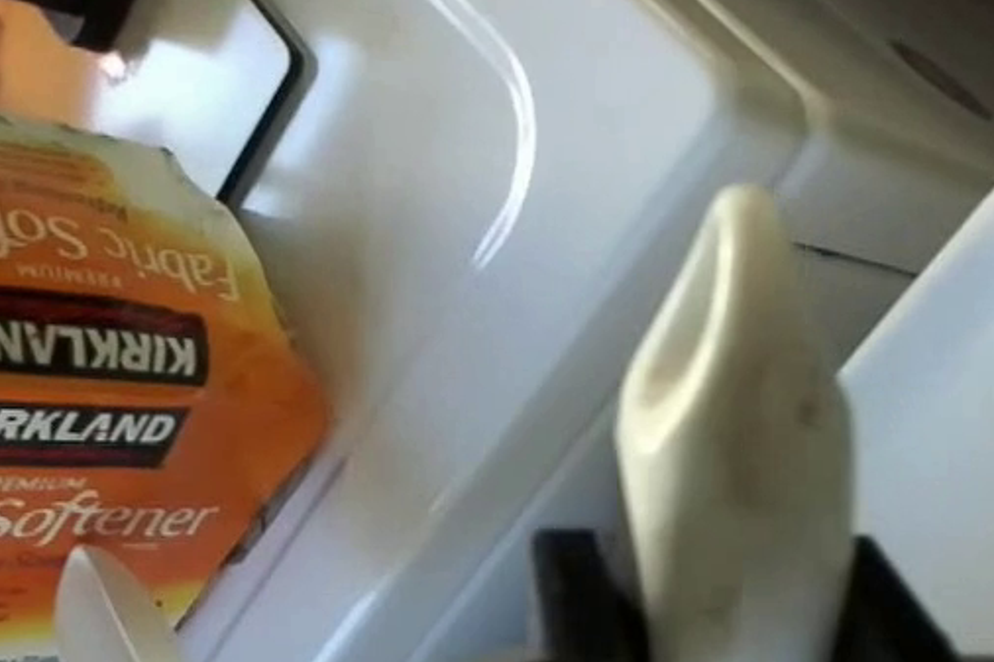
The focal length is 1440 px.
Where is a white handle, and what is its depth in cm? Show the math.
Pixel: (731, 507)
Edge pixels: (631, 553), (851, 553)
Apparent span = 851 - 631 = 220 px
True span ≈ 2.3 cm
Distance = focal length × true span / apparent span = 1440 × 2.3 / 220 = 15.1 cm
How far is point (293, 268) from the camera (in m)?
0.460
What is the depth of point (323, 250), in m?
0.451
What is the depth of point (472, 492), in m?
0.414
